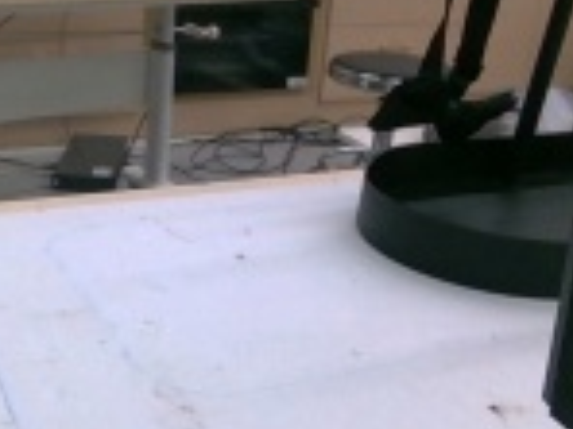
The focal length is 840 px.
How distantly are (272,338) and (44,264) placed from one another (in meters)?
0.12

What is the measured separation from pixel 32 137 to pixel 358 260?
246.5cm

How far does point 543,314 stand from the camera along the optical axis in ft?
1.35

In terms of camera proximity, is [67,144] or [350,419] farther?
[67,144]

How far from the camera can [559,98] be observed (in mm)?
2755

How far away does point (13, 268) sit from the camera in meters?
0.40

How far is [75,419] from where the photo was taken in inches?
11.37

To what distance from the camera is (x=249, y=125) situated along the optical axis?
120.79 inches

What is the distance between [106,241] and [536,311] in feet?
0.69

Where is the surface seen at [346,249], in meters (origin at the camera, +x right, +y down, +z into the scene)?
(0.029, 0.019, 0.460)

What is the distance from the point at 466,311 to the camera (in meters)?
0.41

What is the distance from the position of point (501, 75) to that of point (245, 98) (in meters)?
1.10

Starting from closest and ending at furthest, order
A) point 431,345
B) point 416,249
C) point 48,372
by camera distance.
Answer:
point 48,372 → point 431,345 → point 416,249

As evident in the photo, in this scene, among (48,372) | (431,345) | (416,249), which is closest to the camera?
(48,372)

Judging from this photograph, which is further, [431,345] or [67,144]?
[67,144]

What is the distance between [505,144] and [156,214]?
0.23 metres

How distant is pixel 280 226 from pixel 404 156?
0.10 meters

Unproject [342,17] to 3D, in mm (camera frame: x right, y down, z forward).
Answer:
(185, -703, 3088)

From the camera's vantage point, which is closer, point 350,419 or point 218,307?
point 350,419

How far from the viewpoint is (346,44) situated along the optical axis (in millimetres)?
3136

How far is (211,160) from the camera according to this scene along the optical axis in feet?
8.91

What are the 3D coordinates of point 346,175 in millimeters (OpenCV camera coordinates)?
(37, -26, 578)

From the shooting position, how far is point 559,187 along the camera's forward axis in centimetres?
59.7
